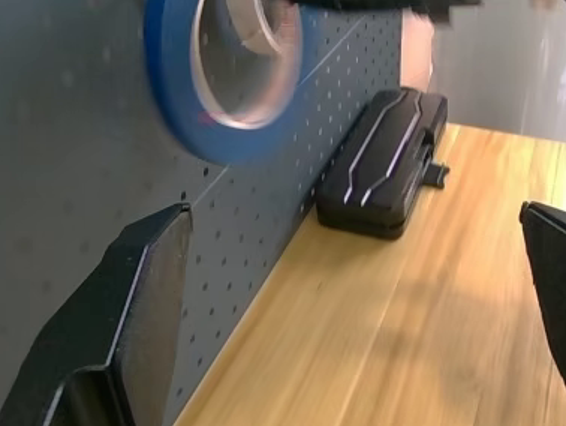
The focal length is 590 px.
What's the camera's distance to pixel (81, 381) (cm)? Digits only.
8.1

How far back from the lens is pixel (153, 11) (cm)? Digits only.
23.8

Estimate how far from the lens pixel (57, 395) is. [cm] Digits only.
7.7

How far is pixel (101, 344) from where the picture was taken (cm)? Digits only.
8.5

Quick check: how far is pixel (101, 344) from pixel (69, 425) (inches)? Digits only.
0.4

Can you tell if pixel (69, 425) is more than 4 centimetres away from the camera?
yes

